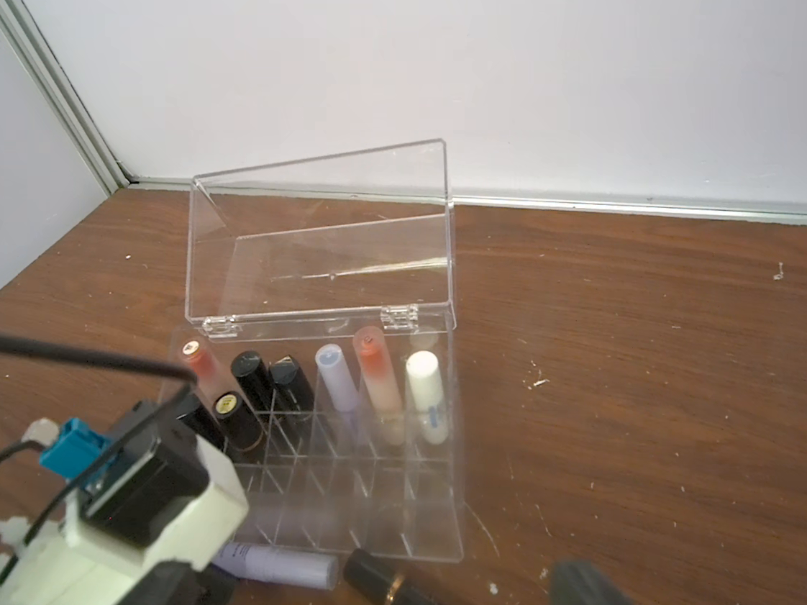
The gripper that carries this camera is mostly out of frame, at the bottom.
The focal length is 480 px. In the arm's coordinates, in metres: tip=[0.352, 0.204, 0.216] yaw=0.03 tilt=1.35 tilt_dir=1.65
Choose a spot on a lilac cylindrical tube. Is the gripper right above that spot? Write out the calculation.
Lilac cylindrical tube: at (280, 564)
Spot straight below the gripper: below the picture
Error right in the picture ≈ -0.082 m
Error up in the picture ≈ 0.091 m
Picture right, in the arm's axes = (cos(yaw), sin(yaw)) = (cos(0.03), sin(0.03)) = (1.000, 0.030)
Picture up, in the arm's axes = (-sin(yaw), cos(yaw)) = (-0.030, 1.000)
Move = error right × picture right + error up × picture up = -0.082 × (1.000, 0.030) + 0.091 × (-0.030, 1.000) = (-0.085, 0.089) m
Target = tip + move = (0.352, 0.204) + (-0.085, 0.089) = (0.267, 0.293) m
Distance to move = √((-0.085)² + 0.089²) = 0.123 m
Lined up (within 0.02 m)? 0.123 ≥ 0.02, so no
